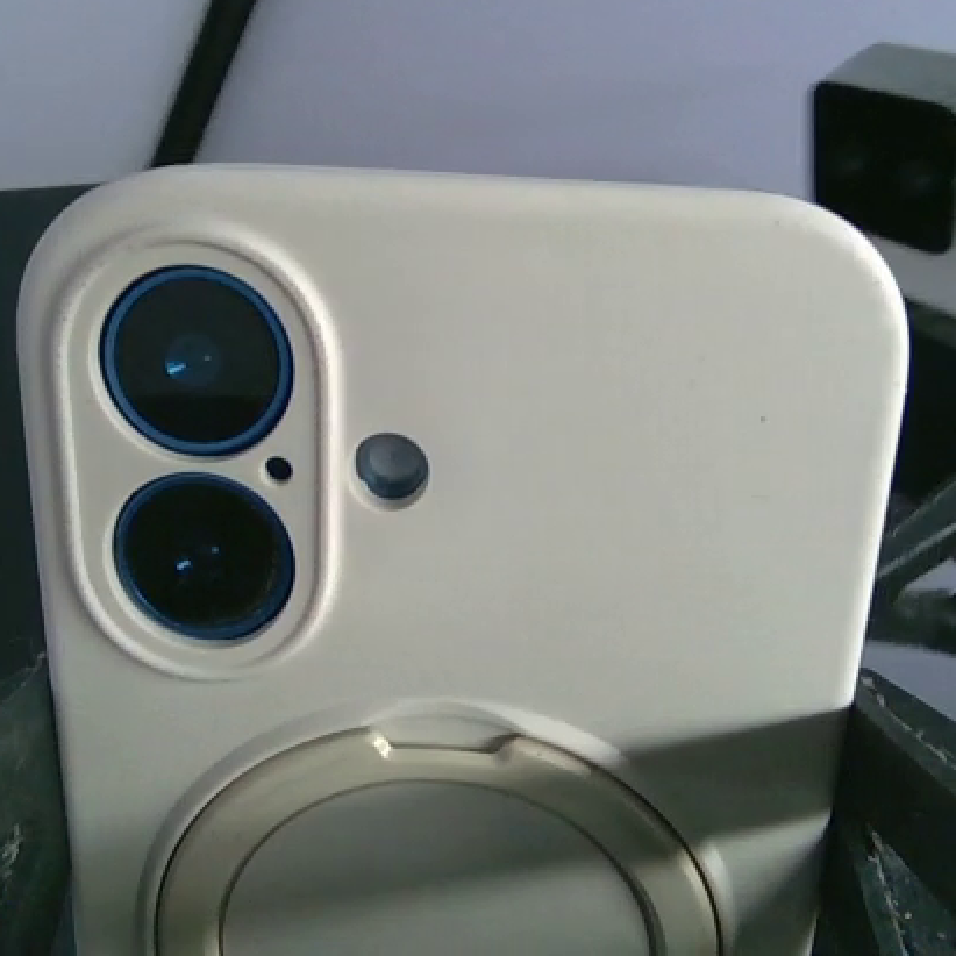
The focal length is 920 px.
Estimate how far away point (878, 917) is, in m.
0.085
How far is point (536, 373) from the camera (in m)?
0.075
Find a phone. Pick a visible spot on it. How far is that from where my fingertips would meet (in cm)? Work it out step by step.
Where the fingertips would meet: pixel (443, 720), depth ≈ 9.6 cm
Phone: pixel (459, 496), depth ≈ 7.7 cm
Ahead = object depth − fingertip depth = 7.7 − 9.6 = -1.9 cm
Right of the fingertips ≈ 0.1 cm
Down from the fingertips ≈ -2.5 cm
Distance = √(ahead² + right² + down²) = √((-1.9)² + 0.1² + (-2.5)²) = 3.1 cm
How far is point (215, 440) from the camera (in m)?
0.075
